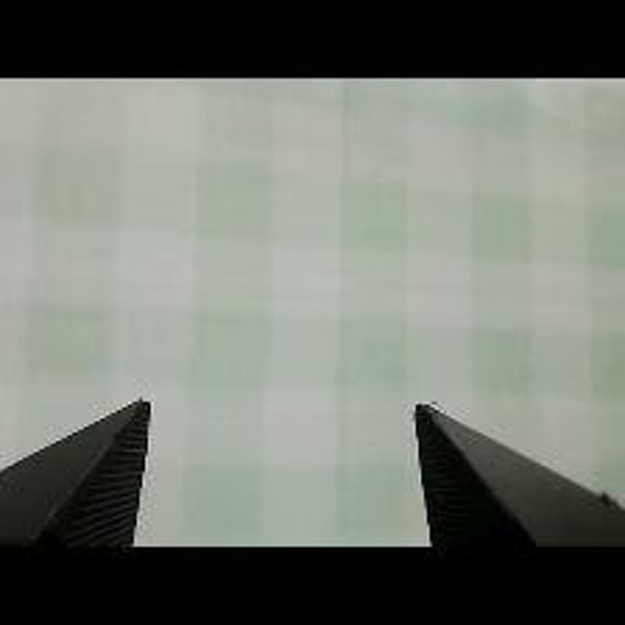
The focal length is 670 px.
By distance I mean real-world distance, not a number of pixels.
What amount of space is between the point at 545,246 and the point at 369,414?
14.8 cm

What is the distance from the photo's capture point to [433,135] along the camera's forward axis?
0.380 m

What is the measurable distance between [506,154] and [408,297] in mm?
107

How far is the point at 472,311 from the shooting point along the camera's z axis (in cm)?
37.7

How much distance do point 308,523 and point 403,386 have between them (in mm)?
87

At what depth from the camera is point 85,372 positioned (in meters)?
0.318

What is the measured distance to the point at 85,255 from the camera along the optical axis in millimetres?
323

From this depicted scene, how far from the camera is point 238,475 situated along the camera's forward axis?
1.089 feet

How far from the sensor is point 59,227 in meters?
0.322

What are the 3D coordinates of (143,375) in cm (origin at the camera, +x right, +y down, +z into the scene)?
(-7.2, 2.5, 32.6)

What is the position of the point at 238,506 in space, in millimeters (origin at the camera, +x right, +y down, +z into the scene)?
(-26, 90, 330)

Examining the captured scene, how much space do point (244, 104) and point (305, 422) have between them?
0.555 feet

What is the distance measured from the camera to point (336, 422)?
34.8 cm

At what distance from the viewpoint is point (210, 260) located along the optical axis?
34.1 cm

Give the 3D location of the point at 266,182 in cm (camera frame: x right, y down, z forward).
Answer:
(-1.3, -7.4, 35.1)

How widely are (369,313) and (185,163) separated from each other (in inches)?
4.88

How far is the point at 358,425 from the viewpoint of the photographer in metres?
0.351

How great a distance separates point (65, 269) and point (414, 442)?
199 millimetres
